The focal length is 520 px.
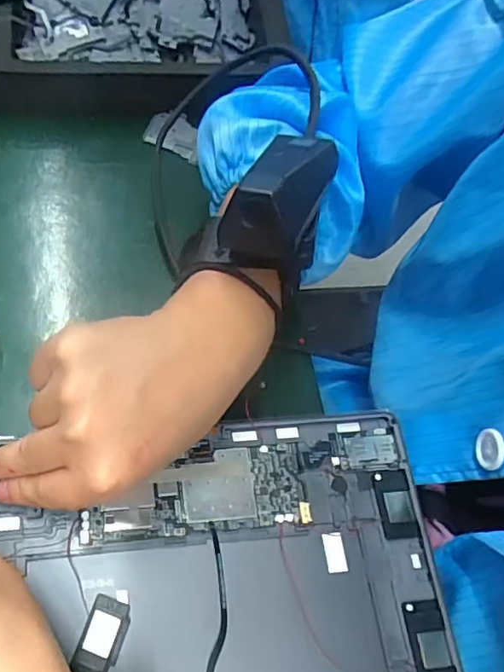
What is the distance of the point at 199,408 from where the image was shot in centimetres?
22.1

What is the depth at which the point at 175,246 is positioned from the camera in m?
0.369

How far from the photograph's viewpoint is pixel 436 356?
12.60 inches

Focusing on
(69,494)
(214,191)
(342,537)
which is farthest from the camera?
(214,191)

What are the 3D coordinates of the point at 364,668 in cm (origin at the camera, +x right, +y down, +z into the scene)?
(5.5, 17.1, 25.6)

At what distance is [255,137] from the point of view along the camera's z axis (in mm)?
302

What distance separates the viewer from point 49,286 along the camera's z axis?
33.8 centimetres

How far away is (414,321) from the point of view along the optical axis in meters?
0.340

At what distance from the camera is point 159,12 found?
43.4 centimetres

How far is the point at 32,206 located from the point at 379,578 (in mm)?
326

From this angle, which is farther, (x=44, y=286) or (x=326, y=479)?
(x=44, y=286)

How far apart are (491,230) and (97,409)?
0.207 m

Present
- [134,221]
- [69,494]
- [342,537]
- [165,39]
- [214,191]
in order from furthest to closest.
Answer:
1. [165,39]
2. [134,221]
3. [214,191]
4. [342,537]
5. [69,494]

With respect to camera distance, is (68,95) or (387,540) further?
(68,95)

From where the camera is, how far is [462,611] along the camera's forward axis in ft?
0.896

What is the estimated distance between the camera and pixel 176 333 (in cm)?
22.6

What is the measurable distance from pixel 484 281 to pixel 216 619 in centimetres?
21.8

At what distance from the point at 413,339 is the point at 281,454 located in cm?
11.0

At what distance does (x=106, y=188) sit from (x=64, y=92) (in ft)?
0.245

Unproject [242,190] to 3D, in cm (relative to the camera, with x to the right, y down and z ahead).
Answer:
(-0.7, -5.3, 21.2)

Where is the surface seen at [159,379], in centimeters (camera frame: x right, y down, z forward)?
(-4.0, 2.0, 20.9)

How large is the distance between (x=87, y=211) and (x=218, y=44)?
0.570 feet

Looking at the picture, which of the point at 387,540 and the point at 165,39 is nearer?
the point at 387,540
